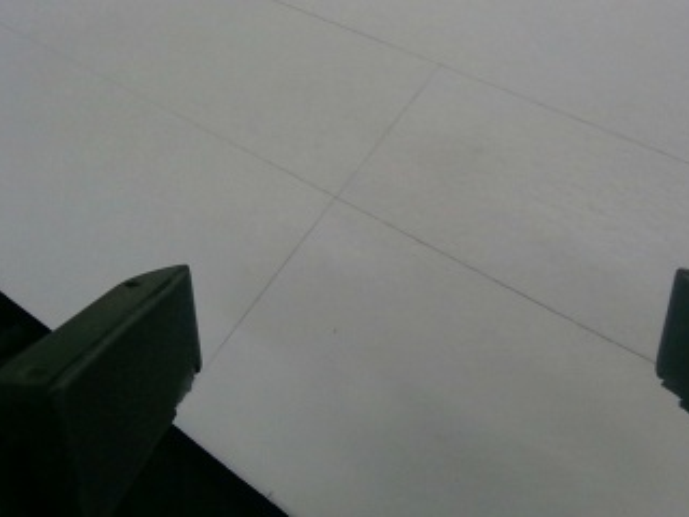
Let me know the depth of point (296, 360).
About 18.0 centimeters.

camera to point (483, 24) distance pls
It's 24.4 centimeters away.

Range to point (552, 315)?
Maybe 17.4 centimeters.

